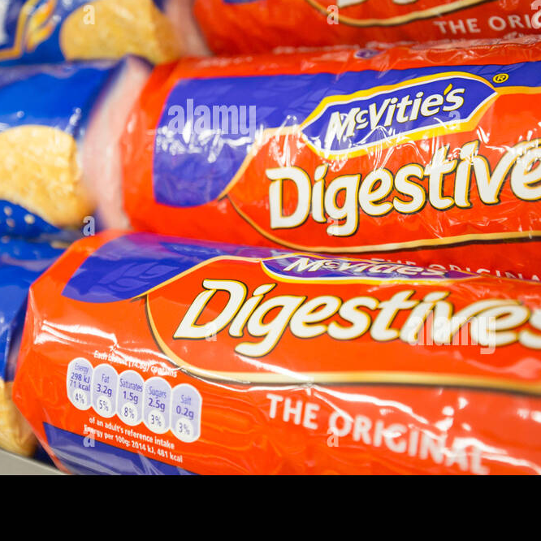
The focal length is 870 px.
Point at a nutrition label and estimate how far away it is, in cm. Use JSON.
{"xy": [135, 399], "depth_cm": 27.5}
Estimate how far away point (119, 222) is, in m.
0.350
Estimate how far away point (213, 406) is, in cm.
26.2
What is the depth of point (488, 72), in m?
0.279
